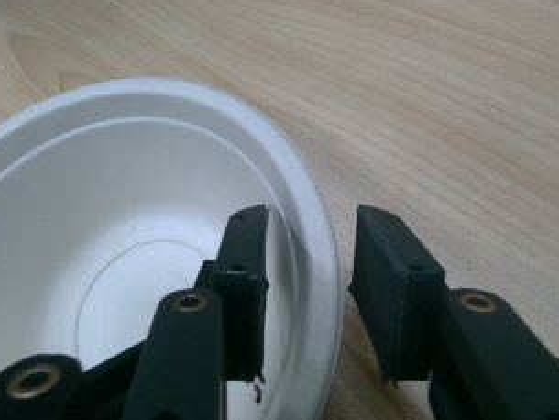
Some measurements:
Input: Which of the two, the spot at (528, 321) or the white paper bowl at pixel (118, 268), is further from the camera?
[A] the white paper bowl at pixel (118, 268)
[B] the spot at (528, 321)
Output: A
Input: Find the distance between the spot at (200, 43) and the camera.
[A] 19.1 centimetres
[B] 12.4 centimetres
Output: A
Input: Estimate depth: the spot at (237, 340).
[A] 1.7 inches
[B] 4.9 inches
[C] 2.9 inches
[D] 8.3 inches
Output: C
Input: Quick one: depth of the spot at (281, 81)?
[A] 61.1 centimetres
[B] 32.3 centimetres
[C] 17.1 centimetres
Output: C
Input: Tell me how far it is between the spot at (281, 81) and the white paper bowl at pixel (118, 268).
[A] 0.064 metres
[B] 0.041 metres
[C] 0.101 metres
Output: C
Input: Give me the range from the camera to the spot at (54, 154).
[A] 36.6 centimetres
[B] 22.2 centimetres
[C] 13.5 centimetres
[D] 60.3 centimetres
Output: C
